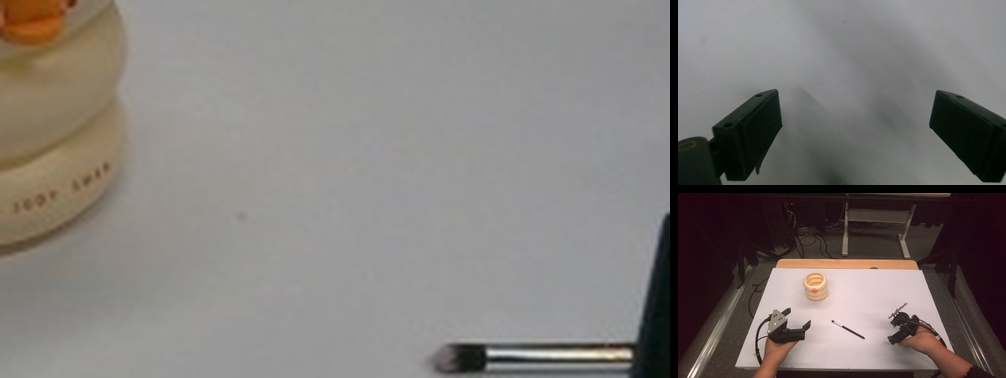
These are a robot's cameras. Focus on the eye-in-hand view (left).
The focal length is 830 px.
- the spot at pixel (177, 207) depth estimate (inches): 10.9
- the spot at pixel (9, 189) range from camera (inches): 9.1
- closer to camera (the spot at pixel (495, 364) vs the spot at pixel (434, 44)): spot at pixel (495, 364)
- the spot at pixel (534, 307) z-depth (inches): 10.6
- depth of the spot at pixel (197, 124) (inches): 12.6
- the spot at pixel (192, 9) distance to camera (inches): 15.9
